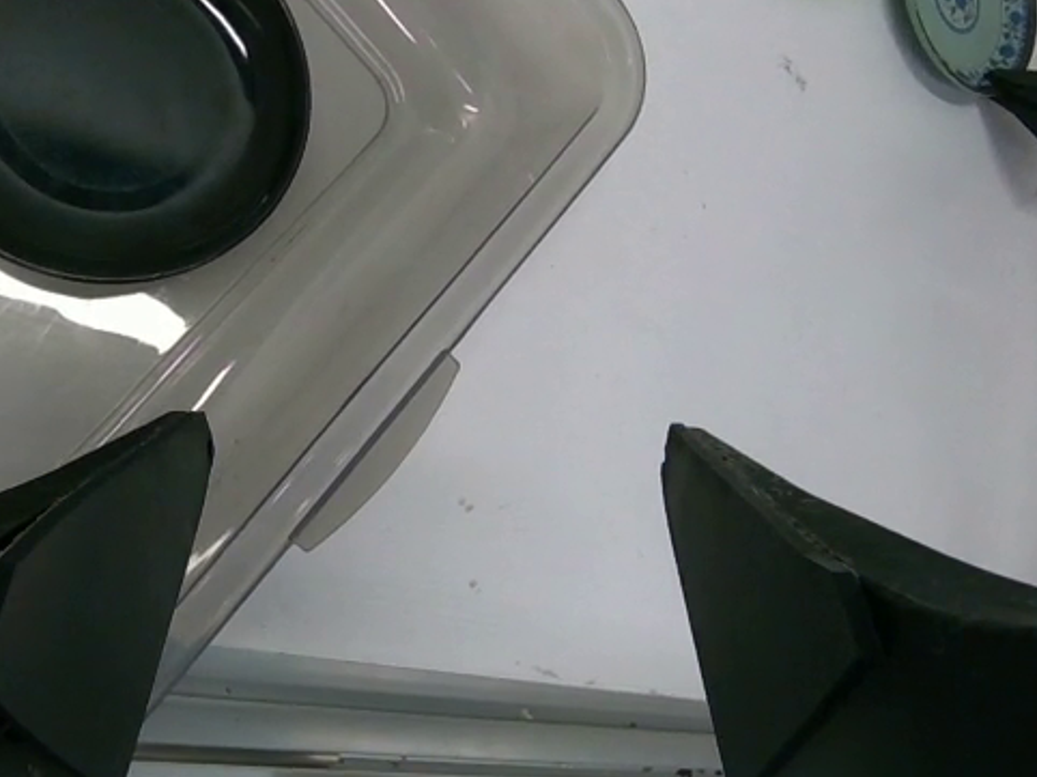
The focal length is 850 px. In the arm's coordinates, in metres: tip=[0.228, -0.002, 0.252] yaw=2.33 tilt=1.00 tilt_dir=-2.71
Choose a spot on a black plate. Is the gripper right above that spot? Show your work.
Black plate: pixel (84, 65)
Where the gripper would land: (202, 400)
Error right in the picture ≈ -0.052 m
Error up in the picture ≈ 0.127 m
Picture right, in the arm's axes = (cos(yaw), sin(yaw)) = (cos(2.33), sin(2.33)) = (-0.688, 0.725)
Picture up, in the arm's axes = (-sin(yaw), cos(yaw)) = (-0.725, -0.688)
Move = error right · picture right + error up · picture up = -0.052 · (-0.688, 0.725) + 0.127 · (-0.725, -0.688) = (-0.056, -0.125) m
Goal = tip + move = (0.228, -0.002) + (-0.056, -0.125) = (0.172, -0.127) m
Distance to move = √((-0.056)² + (-0.125)²) = 0.137 m
Lined up (within 0.02 m)? 0.137 ≥ 0.02, so no
